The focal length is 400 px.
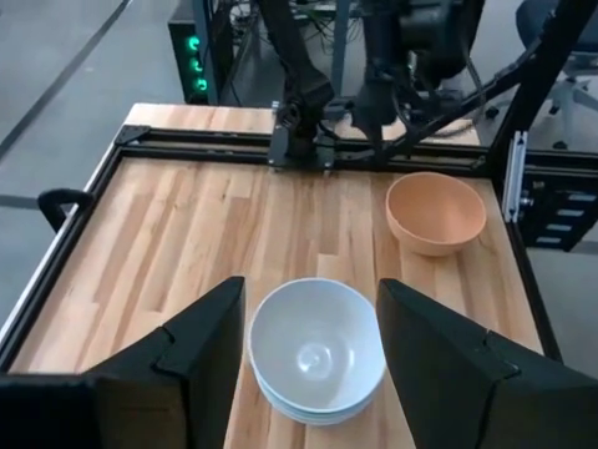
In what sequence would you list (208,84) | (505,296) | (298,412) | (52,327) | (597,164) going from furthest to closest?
(208,84), (597,164), (505,296), (52,327), (298,412)

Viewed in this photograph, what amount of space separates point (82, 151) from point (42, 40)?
154.4cm

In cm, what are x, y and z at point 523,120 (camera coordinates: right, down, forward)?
(37.3, -17.3, 68.3)

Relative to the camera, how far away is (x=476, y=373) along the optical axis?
0.065 meters

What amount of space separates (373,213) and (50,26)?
364.9 cm

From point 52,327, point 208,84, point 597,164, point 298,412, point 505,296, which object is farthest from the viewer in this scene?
point 208,84

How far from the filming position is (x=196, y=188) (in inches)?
29.83

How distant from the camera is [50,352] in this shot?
544 mm

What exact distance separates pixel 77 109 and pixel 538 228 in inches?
101.46

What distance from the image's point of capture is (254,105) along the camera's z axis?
2.483m

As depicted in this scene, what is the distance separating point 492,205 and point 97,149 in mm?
2110

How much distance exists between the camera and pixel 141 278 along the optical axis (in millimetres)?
626

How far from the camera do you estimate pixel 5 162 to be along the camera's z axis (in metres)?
2.120

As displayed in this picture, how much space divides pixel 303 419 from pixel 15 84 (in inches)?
124.57

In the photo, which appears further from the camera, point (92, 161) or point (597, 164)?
point (92, 161)

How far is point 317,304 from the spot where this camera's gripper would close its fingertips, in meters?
0.378

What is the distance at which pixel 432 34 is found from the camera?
18.29 inches

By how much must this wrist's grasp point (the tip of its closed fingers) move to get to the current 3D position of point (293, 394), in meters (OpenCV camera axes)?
(-0.012, 0.172, 0.343)

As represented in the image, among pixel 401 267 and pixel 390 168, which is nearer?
pixel 401 267

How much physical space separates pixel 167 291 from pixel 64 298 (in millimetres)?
158

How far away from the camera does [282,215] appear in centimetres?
71.9

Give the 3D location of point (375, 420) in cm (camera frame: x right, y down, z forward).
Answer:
(9.5, 24.4, 50.0)

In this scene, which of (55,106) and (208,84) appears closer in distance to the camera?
(208,84)

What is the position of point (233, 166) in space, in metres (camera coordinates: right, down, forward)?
(-0.131, -0.115, 0.802)

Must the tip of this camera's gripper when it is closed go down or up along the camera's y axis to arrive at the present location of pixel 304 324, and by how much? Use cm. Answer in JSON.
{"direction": "down", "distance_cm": 10.2}

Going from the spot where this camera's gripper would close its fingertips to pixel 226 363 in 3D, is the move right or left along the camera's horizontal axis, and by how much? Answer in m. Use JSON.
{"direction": "left", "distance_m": 0.020}

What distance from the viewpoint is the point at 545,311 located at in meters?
0.606
